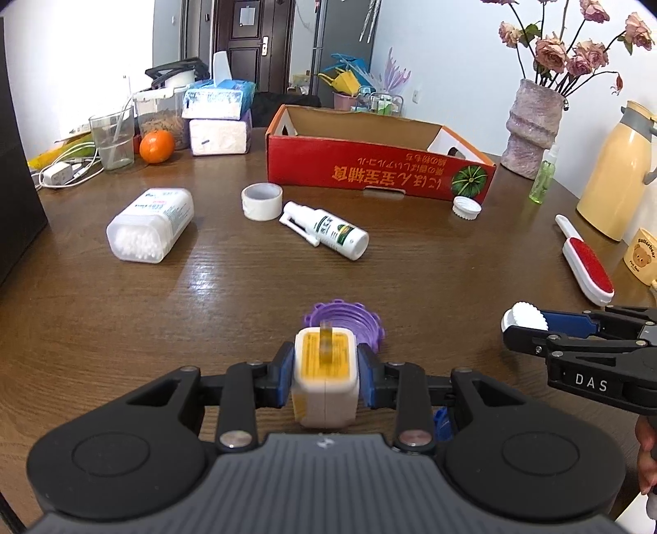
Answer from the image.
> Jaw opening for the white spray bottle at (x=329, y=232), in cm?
Around 3 centimeters
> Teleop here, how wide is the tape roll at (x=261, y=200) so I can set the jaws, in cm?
Around 4 centimeters
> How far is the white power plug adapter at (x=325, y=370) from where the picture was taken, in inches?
Around 5 inches
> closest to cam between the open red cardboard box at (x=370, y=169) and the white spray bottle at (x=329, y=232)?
The white spray bottle
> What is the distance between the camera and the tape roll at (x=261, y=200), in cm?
Around 31 centimeters
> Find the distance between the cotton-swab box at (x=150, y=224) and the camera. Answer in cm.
Around 24 centimeters
